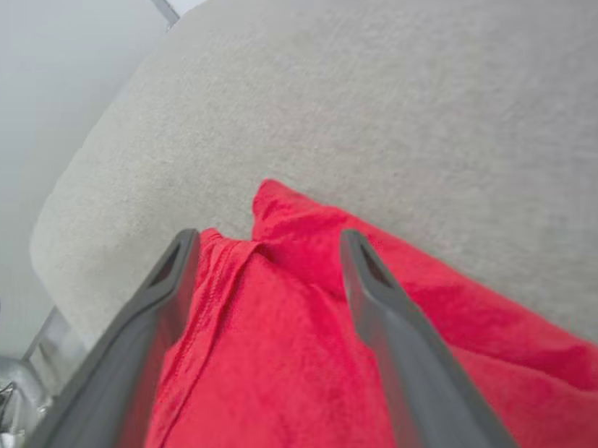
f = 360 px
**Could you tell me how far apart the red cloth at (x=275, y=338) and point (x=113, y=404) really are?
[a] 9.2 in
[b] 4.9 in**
[b] 4.9 in

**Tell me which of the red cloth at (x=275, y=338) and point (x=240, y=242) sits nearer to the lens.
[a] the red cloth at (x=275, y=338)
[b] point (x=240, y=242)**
[a] the red cloth at (x=275, y=338)

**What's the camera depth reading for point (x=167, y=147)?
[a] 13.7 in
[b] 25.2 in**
[a] 13.7 in

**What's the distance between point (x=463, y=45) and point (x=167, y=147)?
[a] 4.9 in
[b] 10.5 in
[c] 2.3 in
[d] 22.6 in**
[b] 10.5 in

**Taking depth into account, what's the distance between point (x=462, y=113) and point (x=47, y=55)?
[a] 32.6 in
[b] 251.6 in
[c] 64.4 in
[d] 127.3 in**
[a] 32.6 in

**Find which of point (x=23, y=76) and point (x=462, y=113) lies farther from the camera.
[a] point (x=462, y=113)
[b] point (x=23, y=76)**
[b] point (x=23, y=76)

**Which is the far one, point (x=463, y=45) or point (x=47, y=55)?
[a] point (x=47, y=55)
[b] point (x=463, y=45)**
[a] point (x=47, y=55)

